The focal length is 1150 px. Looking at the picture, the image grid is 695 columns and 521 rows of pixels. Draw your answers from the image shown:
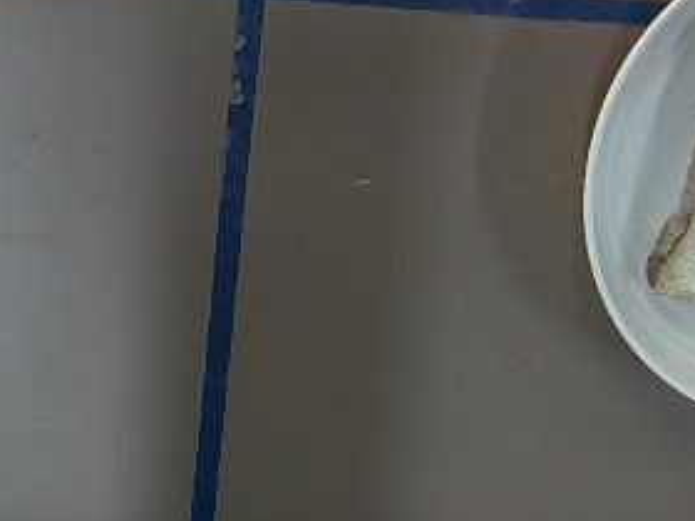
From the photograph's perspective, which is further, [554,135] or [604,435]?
[604,435]

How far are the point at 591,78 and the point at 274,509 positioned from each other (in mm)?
218

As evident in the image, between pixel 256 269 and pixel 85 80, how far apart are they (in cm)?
10.1

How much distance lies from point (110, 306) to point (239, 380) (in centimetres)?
6.1

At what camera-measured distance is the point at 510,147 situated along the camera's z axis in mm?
466

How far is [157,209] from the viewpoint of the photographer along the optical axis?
44.5 cm

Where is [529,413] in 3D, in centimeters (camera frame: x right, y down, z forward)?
(7.5, 6.3, 50.0)

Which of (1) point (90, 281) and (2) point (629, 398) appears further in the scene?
(2) point (629, 398)

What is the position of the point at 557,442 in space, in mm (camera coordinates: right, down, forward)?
(87, 76, 506)

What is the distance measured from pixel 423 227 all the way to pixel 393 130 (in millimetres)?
42

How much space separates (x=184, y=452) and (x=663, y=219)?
0.21 m

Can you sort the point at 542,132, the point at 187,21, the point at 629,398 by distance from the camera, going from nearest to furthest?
1. the point at 187,21
2. the point at 542,132
3. the point at 629,398

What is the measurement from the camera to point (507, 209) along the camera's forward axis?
47.3 cm

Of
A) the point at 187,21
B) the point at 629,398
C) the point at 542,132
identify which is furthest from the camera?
the point at 629,398

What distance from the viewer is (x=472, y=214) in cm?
47.0

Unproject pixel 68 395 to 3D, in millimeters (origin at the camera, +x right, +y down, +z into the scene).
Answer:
(-112, 55, 460)

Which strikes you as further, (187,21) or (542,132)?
(542,132)

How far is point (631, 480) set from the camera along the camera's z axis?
51.8cm

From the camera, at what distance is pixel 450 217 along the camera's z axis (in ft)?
1.54

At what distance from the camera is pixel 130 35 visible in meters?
0.42

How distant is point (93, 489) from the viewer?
47.3cm

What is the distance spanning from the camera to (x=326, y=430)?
1.591 ft
